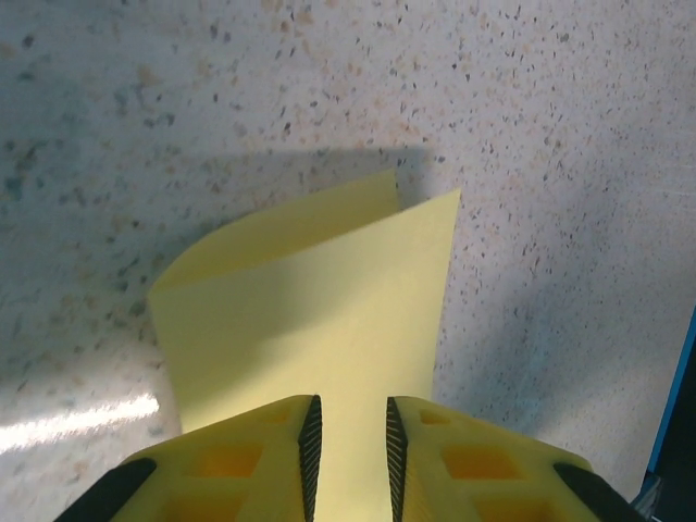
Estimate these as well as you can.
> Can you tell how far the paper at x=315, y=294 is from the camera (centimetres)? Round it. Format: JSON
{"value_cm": 13}
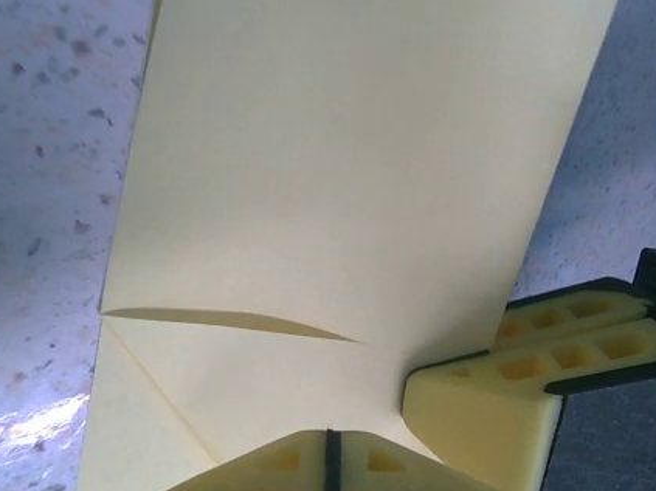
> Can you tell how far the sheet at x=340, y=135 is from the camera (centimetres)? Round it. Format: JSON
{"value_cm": 14}
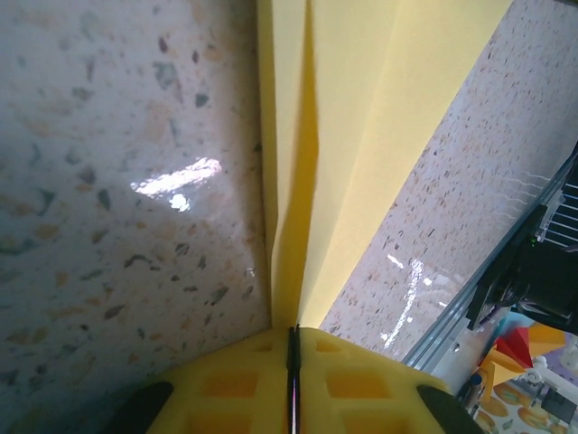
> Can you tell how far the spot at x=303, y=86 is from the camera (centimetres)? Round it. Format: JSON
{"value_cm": 6}
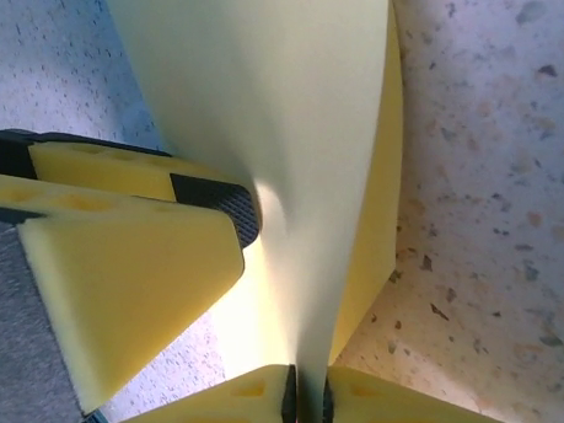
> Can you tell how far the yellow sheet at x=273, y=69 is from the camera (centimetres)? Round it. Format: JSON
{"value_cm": 10}
